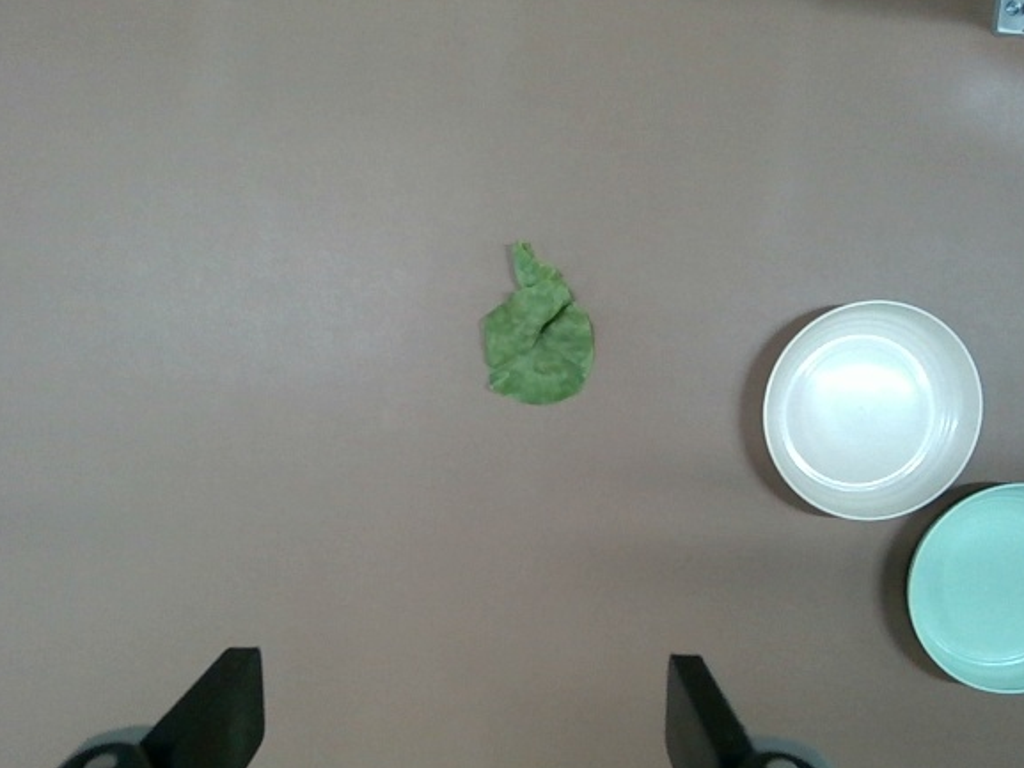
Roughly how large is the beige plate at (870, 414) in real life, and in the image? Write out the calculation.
Real size: about 20.0 cm
Edge pixels: (762, 410), (982, 410)
Apparent size = 982 - 762 = 220 px
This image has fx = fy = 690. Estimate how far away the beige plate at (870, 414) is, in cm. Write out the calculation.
Distance from the camera = focal length * real size / apparent size = 690 * 20.0 / 220 = 62.7 cm
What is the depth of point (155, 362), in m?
0.63
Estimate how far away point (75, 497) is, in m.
0.64
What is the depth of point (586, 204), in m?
0.62
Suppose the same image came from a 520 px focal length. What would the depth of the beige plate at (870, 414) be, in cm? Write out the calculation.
Distance from the camera = focal length * real size / apparent size = 520 * 20.0 / 220 = 47.3 cm
